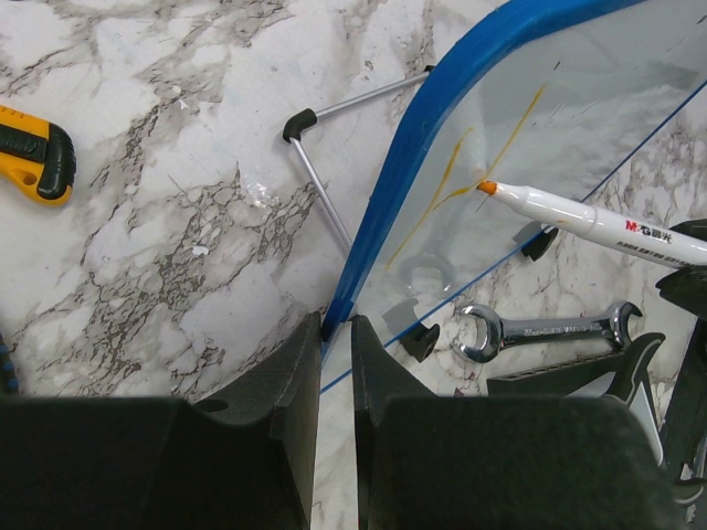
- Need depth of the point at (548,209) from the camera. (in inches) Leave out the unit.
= 4.7
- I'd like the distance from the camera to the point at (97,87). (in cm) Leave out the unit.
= 22.8
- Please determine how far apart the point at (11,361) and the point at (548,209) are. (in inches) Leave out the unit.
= 8.8
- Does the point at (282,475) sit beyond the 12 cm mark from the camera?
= No
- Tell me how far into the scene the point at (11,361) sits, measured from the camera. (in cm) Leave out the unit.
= 18.7
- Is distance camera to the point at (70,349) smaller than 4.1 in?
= No
